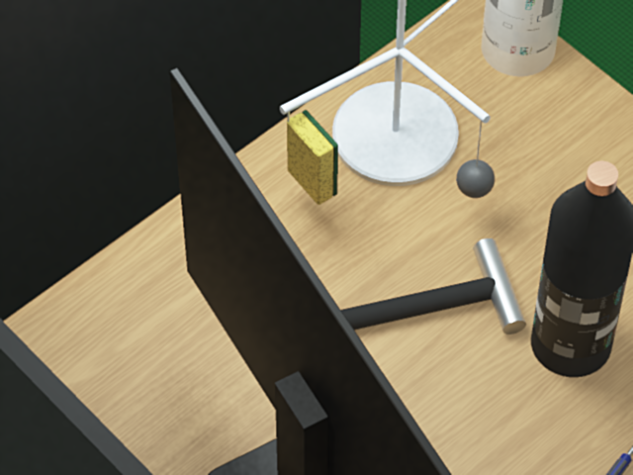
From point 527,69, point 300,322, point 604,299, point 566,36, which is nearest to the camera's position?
point 300,322

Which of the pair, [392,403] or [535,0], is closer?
[392,403]

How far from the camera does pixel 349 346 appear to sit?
183.0 cm

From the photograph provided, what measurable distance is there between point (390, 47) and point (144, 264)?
1.364ft

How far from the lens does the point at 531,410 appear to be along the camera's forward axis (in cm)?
230.9

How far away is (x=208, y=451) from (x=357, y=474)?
1.101 ft

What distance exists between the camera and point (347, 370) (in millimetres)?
1866

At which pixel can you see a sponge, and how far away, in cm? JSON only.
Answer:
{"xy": [313, 157], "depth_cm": 232.8}

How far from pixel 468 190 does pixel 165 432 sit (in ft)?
1.381

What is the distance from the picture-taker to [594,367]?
2326 millimetres

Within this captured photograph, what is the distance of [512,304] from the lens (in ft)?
7.720

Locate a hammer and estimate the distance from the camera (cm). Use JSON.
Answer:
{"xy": [451, 297], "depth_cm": 236.1}

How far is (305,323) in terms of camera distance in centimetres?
192.5

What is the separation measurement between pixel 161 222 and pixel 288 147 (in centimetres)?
17.8

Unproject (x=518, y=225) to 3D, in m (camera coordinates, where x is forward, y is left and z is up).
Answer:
(2.443, -0.227, 0.014)

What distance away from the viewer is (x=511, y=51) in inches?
99.50

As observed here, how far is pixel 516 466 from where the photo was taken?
2.271 metres

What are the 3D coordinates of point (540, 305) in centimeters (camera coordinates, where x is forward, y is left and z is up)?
(227.1, -23.3, -7.1)

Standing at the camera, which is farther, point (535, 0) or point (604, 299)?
point (535, 0)
